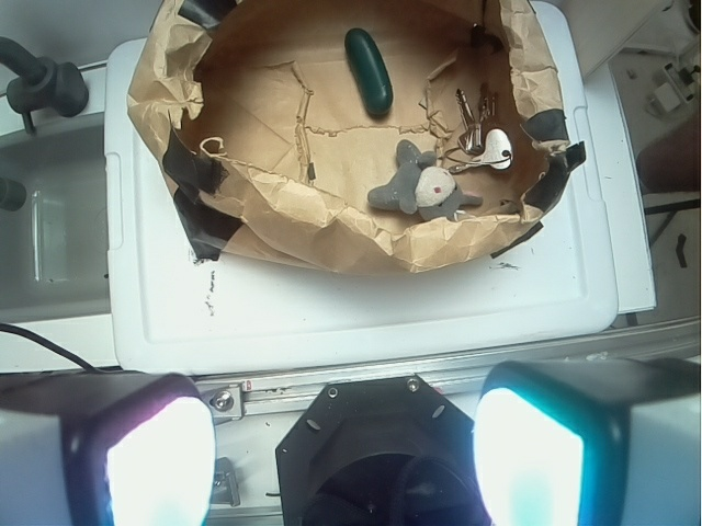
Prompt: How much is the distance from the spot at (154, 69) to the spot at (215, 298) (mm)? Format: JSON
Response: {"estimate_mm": 164}

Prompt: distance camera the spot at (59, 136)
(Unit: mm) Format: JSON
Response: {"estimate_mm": 307}

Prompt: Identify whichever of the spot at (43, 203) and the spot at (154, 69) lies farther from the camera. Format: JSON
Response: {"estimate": "spot at (43, 203)"}

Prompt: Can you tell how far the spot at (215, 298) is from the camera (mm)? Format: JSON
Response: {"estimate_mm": 286}

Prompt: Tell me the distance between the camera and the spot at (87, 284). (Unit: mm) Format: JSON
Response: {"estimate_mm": 300}

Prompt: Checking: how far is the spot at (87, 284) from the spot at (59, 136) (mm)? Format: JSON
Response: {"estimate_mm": 138}

